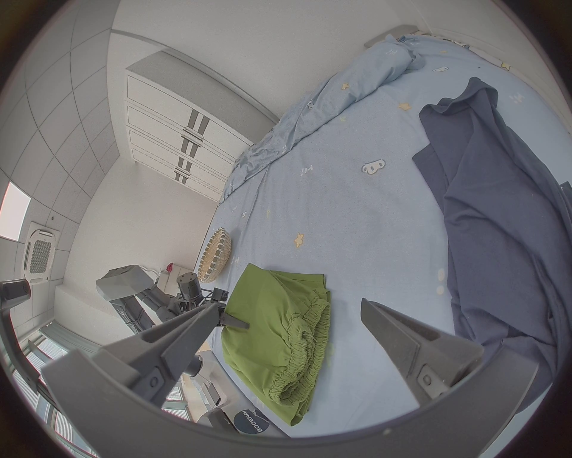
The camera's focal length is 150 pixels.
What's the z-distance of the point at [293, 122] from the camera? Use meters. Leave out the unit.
0.629
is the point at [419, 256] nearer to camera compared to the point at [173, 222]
yes
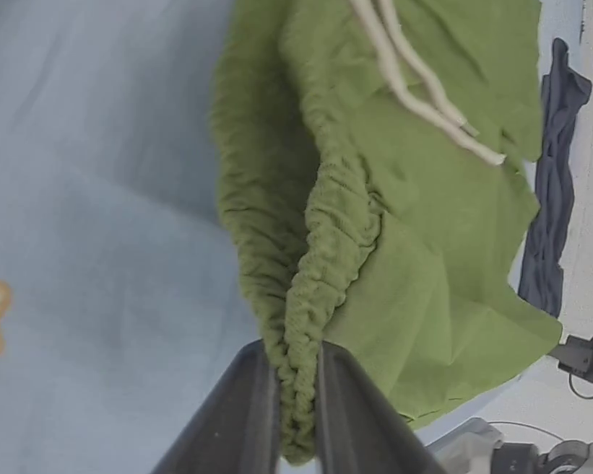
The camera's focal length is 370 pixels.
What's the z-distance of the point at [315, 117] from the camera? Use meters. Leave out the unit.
0.120
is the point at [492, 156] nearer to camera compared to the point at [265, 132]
no
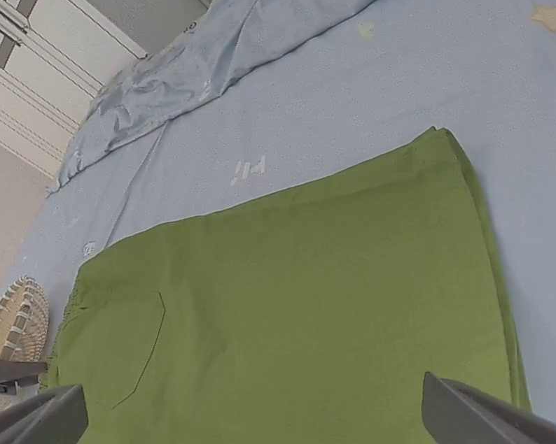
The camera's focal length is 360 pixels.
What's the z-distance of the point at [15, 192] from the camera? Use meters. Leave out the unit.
2.235
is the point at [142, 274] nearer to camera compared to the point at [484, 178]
no
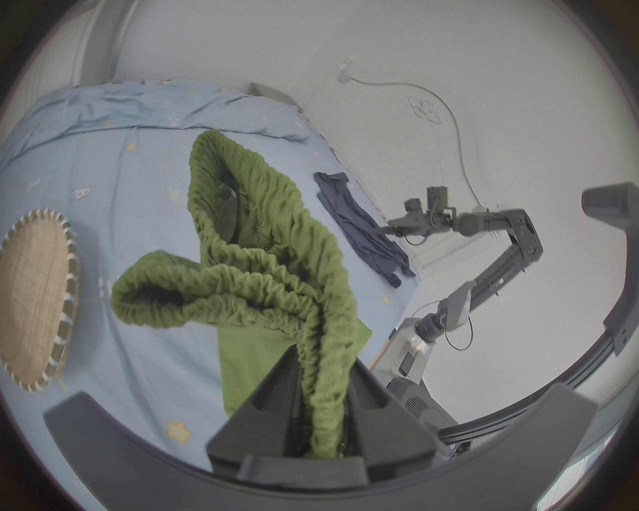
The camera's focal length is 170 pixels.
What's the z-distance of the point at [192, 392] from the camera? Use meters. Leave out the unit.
0.176
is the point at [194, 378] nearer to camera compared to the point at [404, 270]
yes
